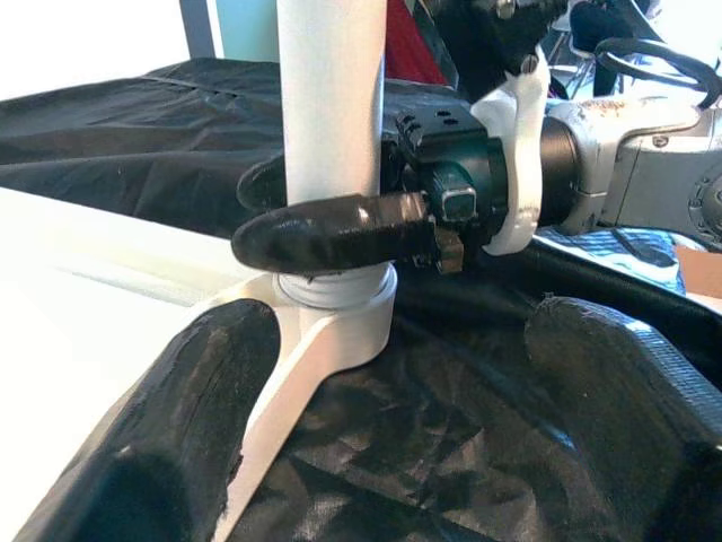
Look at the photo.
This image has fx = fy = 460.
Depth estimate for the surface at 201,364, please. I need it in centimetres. Maybe 7.0 cm.
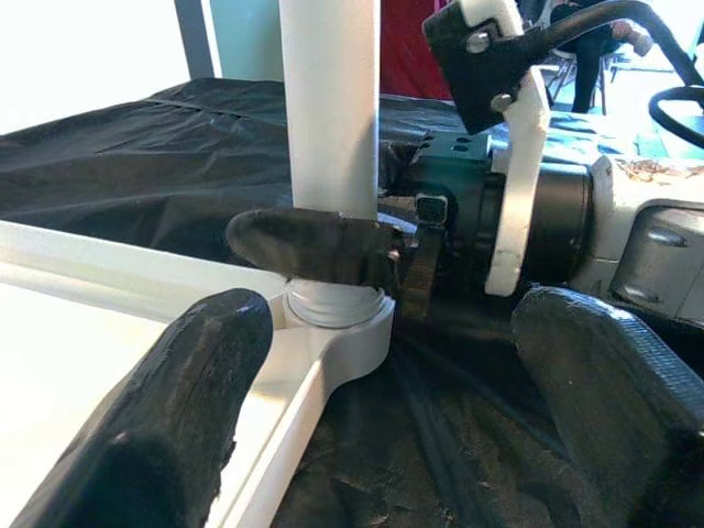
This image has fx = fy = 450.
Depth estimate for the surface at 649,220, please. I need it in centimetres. Maybe 14.9 cm.
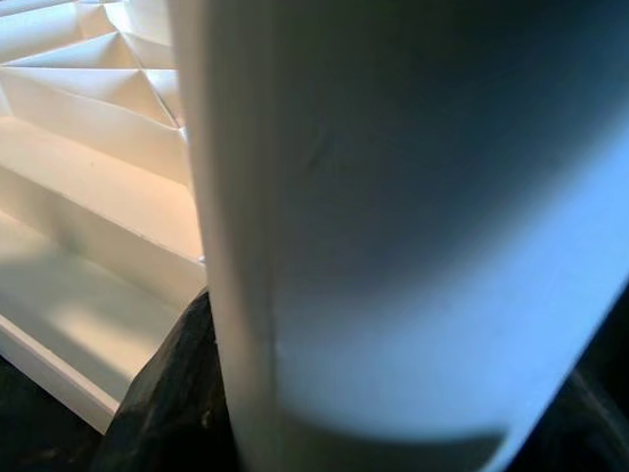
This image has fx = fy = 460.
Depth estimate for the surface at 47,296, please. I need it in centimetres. Maybe 17.8 cm.
